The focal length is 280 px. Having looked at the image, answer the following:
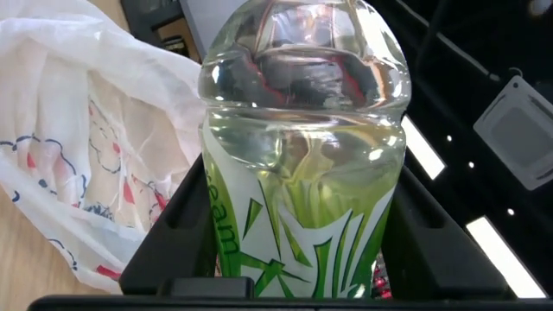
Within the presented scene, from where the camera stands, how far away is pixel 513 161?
2.978 m

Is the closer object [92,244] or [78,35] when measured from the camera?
[92,244]

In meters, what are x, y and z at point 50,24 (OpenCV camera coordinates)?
(-0.203, -0.118, 0.251)

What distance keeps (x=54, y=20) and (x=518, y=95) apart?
3631mm

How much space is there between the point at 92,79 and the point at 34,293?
0.247 m

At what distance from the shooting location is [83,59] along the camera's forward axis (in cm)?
30.4

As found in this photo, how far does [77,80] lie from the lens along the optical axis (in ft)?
0.996

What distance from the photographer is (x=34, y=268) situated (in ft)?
0.533

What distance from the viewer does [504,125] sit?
2.970 m

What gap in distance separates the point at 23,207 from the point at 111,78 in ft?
0.756

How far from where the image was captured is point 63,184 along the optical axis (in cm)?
22.3

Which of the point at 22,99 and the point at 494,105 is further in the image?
the point at 494,105

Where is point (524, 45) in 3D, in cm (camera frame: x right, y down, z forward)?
(230.3, -101.4, 258.3)

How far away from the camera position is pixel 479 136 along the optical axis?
3248mm

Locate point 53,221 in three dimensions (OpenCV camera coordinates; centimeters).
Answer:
(-14.5, 4.3, 18.1)

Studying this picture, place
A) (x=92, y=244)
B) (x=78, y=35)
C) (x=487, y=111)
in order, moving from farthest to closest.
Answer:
1. (x=487, y=111)
2. (x=78, y=35)
3. (x=92, y=244)

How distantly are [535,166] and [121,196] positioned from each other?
3.689 metres

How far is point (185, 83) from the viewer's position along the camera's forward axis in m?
0.402

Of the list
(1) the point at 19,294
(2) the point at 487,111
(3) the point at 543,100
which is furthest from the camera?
(2) the point at 487,111

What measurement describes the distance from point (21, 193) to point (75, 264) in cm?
5.6

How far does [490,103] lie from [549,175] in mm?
895

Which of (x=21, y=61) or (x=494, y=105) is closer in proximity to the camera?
(x=21, y=61)

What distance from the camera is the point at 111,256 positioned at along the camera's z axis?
0.695 ft
